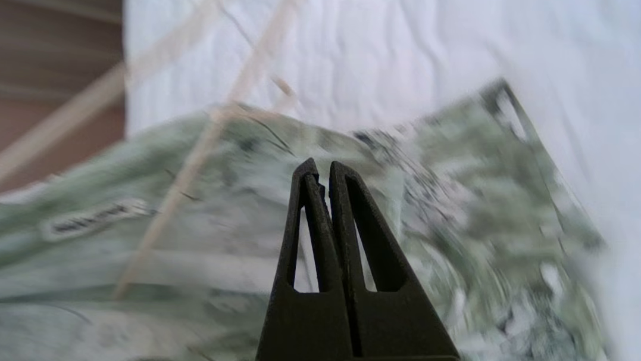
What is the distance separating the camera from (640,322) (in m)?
0.29

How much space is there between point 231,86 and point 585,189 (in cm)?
47.6

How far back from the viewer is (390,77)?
408 millimetres

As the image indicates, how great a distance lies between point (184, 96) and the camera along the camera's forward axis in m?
0.69

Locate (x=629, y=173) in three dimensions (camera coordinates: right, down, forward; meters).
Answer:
(0.225, -0.005, 0.287)

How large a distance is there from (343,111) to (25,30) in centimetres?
123.9

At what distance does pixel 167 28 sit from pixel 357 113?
0.47 m

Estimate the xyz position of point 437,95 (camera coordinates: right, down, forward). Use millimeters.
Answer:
(113, -83, 378)

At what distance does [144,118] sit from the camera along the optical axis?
78.4 cm

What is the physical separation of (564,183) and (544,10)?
0.14 m

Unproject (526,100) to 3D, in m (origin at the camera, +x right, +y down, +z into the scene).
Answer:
(0.173, -0.067, 0.330)

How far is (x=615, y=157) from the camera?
29.2cm

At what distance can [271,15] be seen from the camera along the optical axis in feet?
1.72

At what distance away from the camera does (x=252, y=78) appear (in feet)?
1.82

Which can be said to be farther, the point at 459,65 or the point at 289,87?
the point at 289,87

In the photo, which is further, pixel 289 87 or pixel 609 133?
pixel 289 87

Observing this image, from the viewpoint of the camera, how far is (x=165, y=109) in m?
0.73

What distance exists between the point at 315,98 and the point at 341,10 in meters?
0.10

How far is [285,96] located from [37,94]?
44.68 inches

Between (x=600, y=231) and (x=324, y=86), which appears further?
(x=324, y=86)

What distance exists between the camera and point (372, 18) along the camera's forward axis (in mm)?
419
